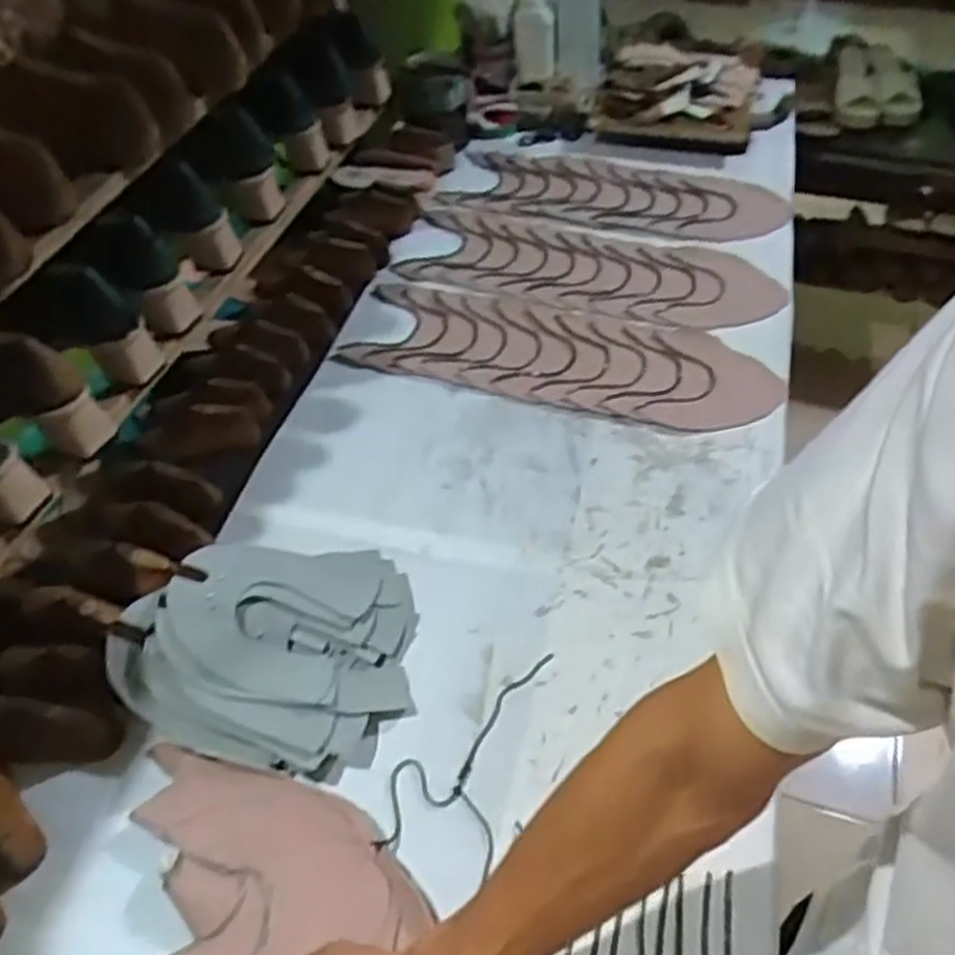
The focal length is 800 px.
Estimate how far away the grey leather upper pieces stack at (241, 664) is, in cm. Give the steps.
Endpoints: (106, 638), (413, 638)
Actual span: about 26.8 cm
Span in the image = 413 - 106 = 307 px
Distance = focal length * actual span / span in the image = 800 * 26.8 / 307 = 69.8 cm
